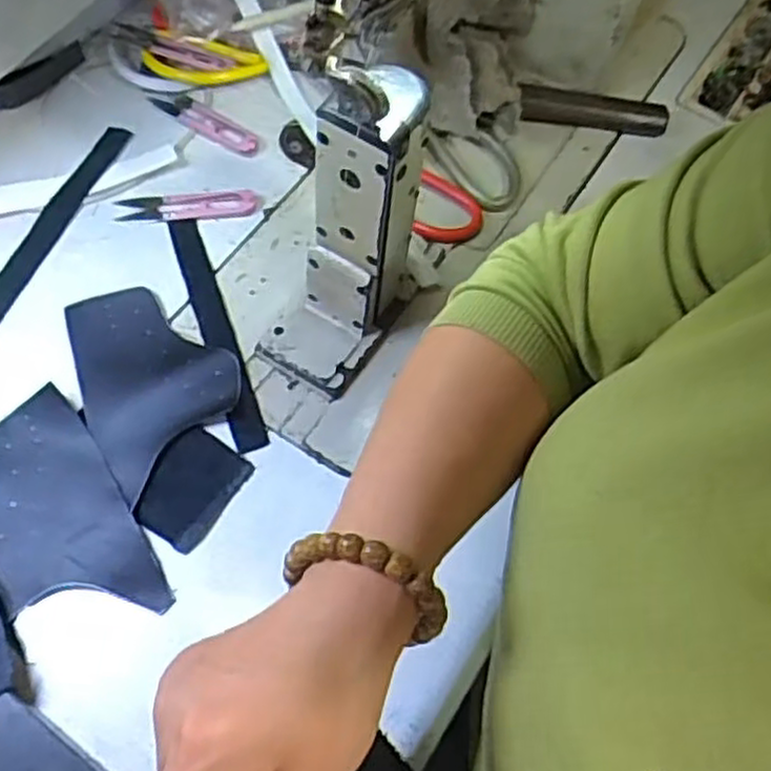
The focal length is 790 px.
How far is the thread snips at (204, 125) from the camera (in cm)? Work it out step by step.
Edge pixels: (153, 96), (253, 155)
True span: about 9.2 cm
Span in the image = sqrt((253 - 153)^2 + (155 - 96)^2) = 116 px
Distance from the camera = focal length * true span / span in the image = 790 * 9.2 / 116 = 62.7 cm
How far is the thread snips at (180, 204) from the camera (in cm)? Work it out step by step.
Edge pixels: (117, 206), (262, 197)
True span: about 10.8 cm
Span in the image = sqrt((262 - 117)^2 + (206 - 197)^2) = 145 px
Distance from the camera = focal length * true span / span in the image = 790 * 10.8 / 145 = 58.8 cm
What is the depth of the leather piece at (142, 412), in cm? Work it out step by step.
Edge pixels: (76, 302), (202, 426)
True span: about 11.7 cm
Span in the image = sqrt((202 - 76)^2 + (426 - 302)^2) = 177 px
Distance from the camera = focal length * true span / span in the image = 790 * 11.7 / 177 = 52.2 cm
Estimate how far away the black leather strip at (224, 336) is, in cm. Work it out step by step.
Edge pixels: (179, 220), (255, 450)
True span: about 16.5 cm
Span in the image = sqrt((255 - 179)^2 + (450 - 220)^2) = 242 px
Distance from the camera = focal length * true span / span in the image = 790 * 16.5 / 242 = 53.9 cm
